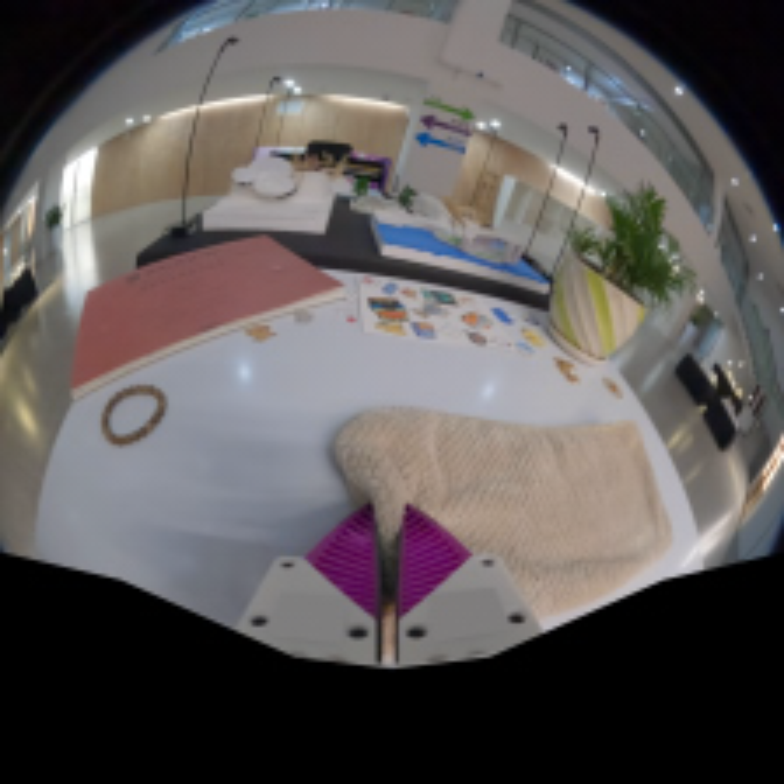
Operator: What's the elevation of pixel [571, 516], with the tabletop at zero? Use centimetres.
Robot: about 1.7cm
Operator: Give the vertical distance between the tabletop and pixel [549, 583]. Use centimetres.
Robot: about 2.1cm
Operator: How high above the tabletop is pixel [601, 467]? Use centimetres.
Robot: about 2.0cm
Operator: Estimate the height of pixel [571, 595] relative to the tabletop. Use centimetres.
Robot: about 2.0cm
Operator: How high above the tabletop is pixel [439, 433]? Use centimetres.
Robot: about 1.9cm
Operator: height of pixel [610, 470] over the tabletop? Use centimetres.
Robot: about 2.1cm
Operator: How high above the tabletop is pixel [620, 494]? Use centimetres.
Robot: about 1.9cm
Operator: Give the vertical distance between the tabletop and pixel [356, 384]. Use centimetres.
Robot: about 0.0cm
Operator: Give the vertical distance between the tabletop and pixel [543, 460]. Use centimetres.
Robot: about 2.0cm
